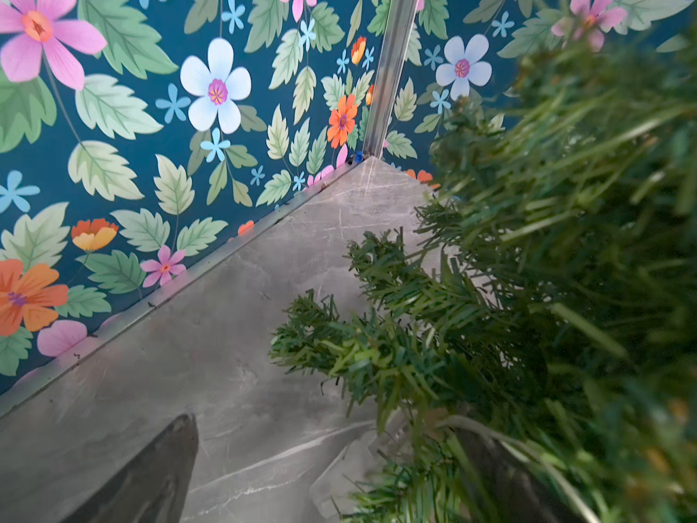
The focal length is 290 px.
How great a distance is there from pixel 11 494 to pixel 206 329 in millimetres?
191

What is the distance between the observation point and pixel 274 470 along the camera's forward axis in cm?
26.4

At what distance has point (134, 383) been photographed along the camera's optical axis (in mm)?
288

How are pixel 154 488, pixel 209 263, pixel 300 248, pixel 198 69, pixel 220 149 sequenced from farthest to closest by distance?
pixel 300 248
pixel 209 263
pixel 220 149
pixel 198 69
pixel 154 488

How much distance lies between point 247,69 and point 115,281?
278 mm

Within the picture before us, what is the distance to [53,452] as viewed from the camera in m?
0.243

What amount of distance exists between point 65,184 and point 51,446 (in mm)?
221

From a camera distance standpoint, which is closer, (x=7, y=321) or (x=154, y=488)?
(x=154, y=488)

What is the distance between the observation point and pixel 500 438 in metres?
0.091

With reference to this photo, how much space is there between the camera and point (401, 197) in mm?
558

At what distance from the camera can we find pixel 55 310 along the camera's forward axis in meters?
0.285

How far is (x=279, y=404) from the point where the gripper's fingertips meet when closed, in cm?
23.2

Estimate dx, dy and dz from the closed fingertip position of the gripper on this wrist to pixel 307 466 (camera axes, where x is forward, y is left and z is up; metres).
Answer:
(0.176, 0.033, -0.129)

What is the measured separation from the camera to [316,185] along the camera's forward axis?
547mm

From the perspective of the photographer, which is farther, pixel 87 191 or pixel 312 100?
pixel 312 100

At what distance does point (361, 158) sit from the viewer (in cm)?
62.9

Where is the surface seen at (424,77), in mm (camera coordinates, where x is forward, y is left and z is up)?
(538, -134, 310)

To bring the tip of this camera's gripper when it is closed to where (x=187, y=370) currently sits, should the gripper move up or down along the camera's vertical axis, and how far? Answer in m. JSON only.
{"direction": "down", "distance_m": 0.059}

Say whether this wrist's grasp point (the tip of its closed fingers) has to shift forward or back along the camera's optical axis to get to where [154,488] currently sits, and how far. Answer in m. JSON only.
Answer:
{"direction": "back", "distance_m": 0.026}

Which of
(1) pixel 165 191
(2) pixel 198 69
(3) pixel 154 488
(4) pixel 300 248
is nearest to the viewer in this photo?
(3) pixel 154 488

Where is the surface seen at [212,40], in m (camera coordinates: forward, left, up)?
(0.289, 0.139, 0.210)

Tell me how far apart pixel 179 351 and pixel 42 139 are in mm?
218

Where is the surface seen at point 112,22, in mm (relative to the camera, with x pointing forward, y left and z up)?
(221, 187, 178)

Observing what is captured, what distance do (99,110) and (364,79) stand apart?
1.379ft

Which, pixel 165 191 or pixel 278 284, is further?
pixel 278 284

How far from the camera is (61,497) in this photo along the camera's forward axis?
225mm

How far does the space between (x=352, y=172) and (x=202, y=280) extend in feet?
1.140
